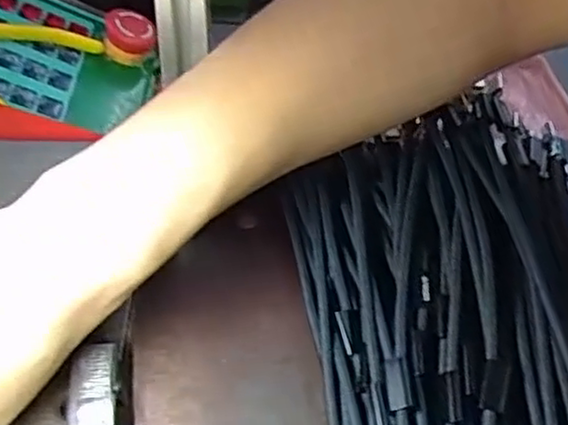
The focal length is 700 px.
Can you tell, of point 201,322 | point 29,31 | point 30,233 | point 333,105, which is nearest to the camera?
point 30,233

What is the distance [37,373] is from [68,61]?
0.31 m

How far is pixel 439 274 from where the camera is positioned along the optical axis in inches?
10.95

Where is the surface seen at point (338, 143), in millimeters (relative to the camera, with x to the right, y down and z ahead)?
(22, -28, 283)

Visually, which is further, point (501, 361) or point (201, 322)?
point (201, 322)

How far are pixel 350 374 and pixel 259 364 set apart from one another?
0.04 m

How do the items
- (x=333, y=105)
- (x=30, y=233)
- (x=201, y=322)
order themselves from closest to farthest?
(x=30, y=233)
(x=333, y=105)
(x=201, y=322)

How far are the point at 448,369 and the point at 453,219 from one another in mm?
73

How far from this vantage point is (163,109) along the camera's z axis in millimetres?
260

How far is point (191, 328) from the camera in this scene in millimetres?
291

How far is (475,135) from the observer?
0.33m

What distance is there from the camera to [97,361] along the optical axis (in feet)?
0.84

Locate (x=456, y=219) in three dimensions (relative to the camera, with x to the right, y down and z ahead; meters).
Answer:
(0.073, 0.003, 0.294)

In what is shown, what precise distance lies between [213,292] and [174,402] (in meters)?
0.06

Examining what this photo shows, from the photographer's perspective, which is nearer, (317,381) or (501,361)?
(501,361)

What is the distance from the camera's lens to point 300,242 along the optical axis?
0.30m

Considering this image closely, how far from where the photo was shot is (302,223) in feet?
1.02

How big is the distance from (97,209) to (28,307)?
4.0cm

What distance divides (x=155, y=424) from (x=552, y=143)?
0.23m

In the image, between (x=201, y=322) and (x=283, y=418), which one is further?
(x=201, y=322)

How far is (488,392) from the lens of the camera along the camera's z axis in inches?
9.36

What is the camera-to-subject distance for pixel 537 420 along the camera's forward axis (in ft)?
0.77

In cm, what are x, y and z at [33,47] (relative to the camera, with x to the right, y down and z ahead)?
(-17.2, -11.3, 47.9)
